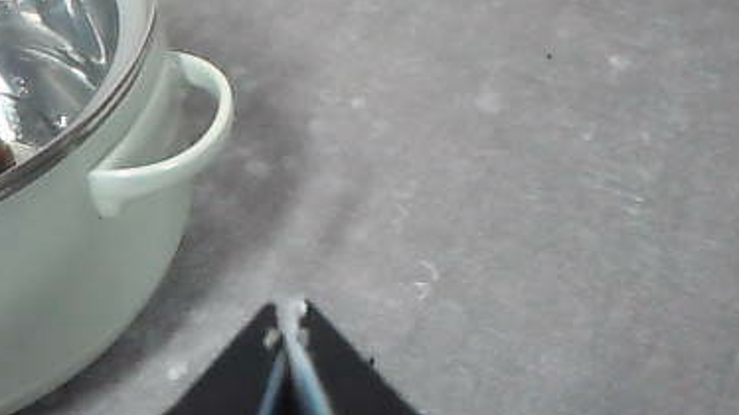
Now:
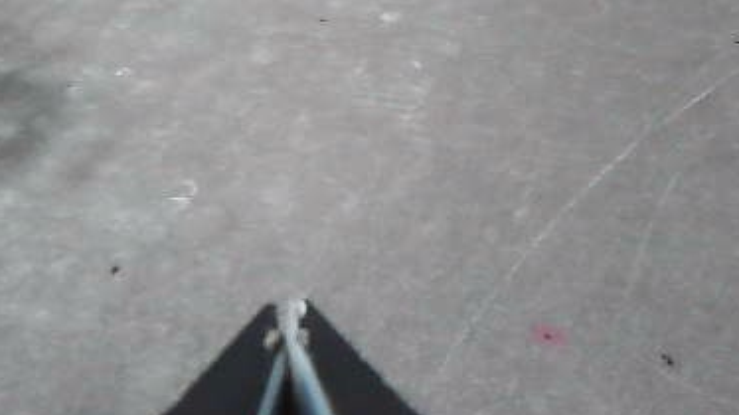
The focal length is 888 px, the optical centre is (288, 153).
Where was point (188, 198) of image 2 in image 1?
[430, 285]
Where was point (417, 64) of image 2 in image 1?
[646, 137]
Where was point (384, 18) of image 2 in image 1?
[613, 63]
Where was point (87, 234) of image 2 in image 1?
[345, 314]
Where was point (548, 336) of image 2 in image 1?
out of view
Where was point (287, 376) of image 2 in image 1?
on the gripper
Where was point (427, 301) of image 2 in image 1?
out of view
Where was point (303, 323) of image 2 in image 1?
on the gripper
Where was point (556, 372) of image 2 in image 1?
out of view
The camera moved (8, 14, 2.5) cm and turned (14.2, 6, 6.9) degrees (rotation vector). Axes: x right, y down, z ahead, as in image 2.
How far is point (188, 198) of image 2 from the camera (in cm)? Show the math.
In image 1: (430, 285)
Lens distortion: small
Without the rotation = (430, 285) rotated by (-14.2, -6, -6.9) degrees = (371, 506)
Shift in y = 506 - 198 = 308 px
Pixels from centre = 506 - 153 = 353 px
Depth = (focal length * move down - pixels from centre * move ahead) / shift = (888 * 14 - 353 * 2.5) / 308 = (12432 - 882.5) / 308 = 11549.5 / 308 = 37.5 cm
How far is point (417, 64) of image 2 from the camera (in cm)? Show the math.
In image 1: (646, 137)
Lens distortion: small
Without the rotation = (646, 137) rotated by (-14.2, -6, -6.9) degrees = (557, 320)
Shift in y = 320 - 64 = 256 px
Pixels from centre = 320 - 153 = 167 px
Depth = (focal length * move down - pixels from centre * move ahead) / shift = (888 * 14 - 167 * 2.5) / 256 = (12432 - 417.5) / 256 = 12014.5 / 256 = 46.9 cm
